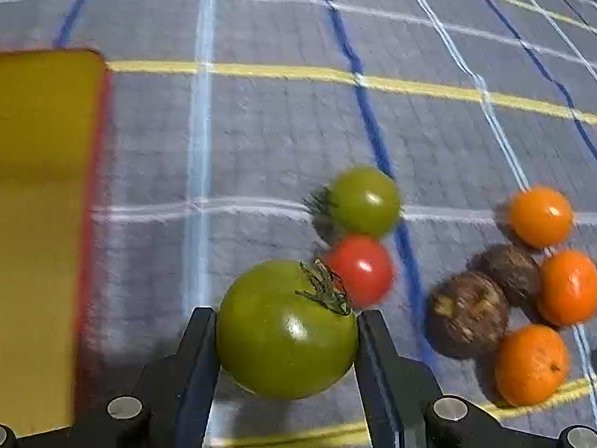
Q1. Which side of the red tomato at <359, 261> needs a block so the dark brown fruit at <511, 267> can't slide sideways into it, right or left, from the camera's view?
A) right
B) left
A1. A

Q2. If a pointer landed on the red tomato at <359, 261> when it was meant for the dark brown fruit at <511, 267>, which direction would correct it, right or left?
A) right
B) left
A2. A

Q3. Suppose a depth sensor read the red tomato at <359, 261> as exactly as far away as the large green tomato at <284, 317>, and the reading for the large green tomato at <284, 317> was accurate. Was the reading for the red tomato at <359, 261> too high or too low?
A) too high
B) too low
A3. B

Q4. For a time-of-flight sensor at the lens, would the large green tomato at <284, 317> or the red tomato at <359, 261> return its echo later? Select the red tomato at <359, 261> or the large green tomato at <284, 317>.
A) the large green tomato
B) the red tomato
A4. B

